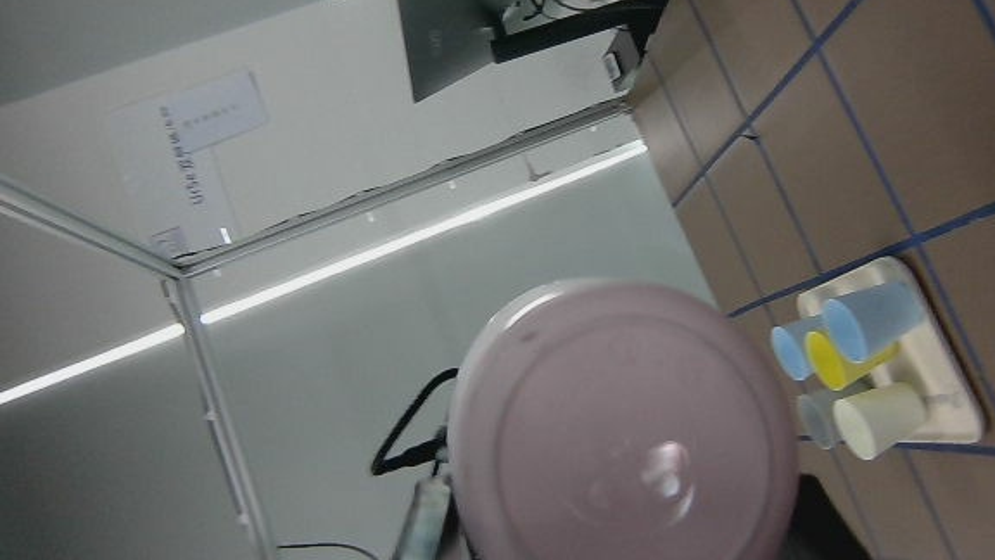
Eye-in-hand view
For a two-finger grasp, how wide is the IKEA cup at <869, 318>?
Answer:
6.5 cm
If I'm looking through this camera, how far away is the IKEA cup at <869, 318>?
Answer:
86.3 cm
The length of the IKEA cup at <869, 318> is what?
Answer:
10.2 cm
